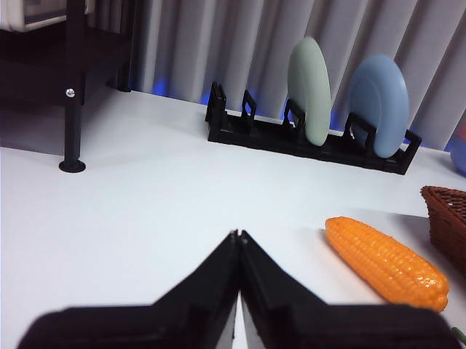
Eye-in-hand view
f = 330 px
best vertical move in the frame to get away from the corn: up
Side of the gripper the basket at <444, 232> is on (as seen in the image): right
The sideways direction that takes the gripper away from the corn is left.
